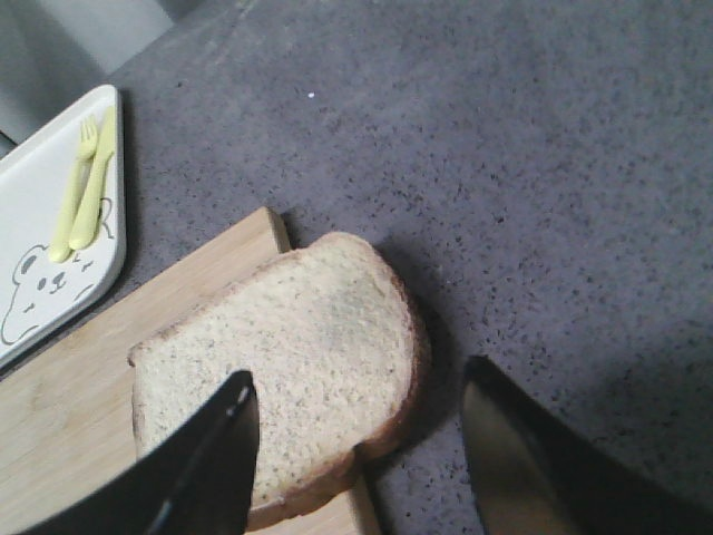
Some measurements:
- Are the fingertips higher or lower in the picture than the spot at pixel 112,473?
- The fingertips are higher in the picture.
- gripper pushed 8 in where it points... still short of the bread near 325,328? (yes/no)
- No.
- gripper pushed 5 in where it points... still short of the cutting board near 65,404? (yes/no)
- Yes.
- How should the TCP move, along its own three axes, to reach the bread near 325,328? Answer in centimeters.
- Measured from the fingertips in the gripper's own frame, the bread near 325,328 lies 1.5 cm left, 3.8 cm down and 10.4 cm forward.
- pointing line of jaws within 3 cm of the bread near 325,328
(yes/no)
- No.
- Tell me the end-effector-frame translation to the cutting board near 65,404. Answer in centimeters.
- Shift 16.6 cm left, 11.6 cm down and 16.2 cm forward.
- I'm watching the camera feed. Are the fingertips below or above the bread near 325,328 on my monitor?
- The fingertips appear below the bread near 325,328 in the image.
